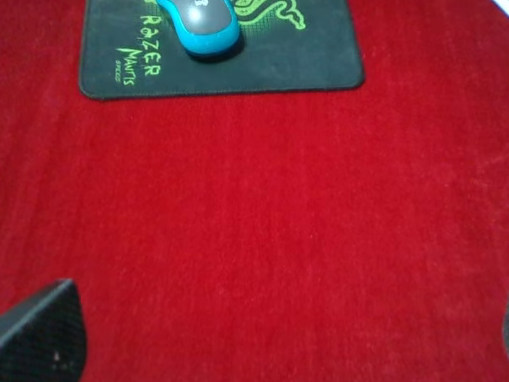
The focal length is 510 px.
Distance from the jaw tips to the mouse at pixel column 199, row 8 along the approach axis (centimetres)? 35.4
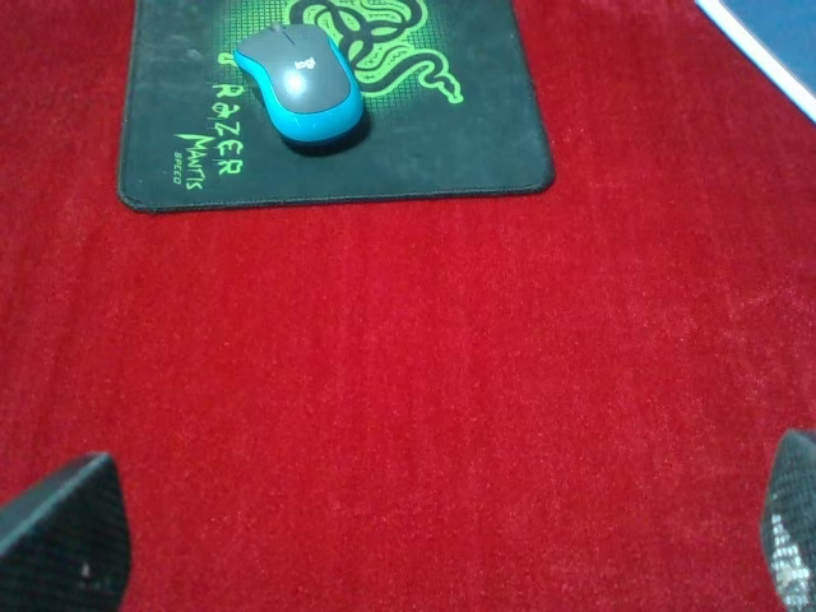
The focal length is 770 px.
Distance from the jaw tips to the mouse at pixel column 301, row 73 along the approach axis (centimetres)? 34.5
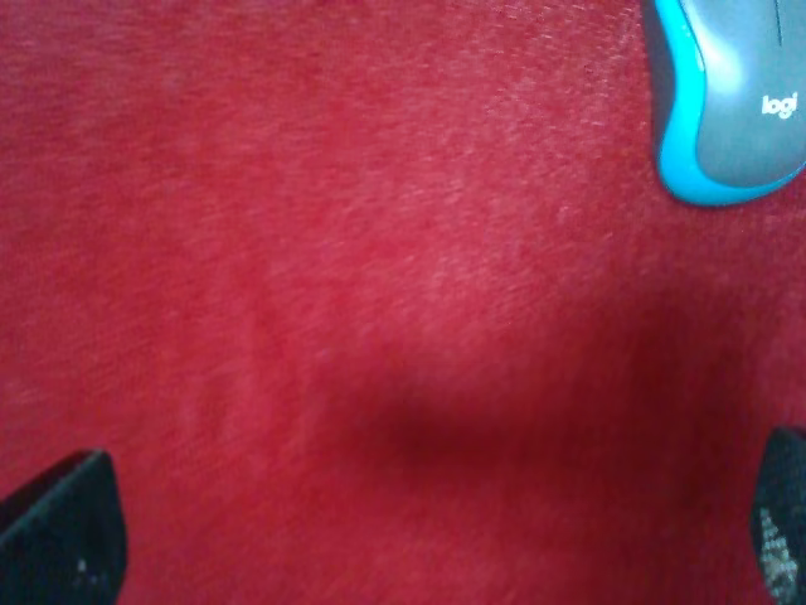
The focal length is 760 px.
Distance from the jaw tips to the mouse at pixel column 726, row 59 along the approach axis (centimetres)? 12.7
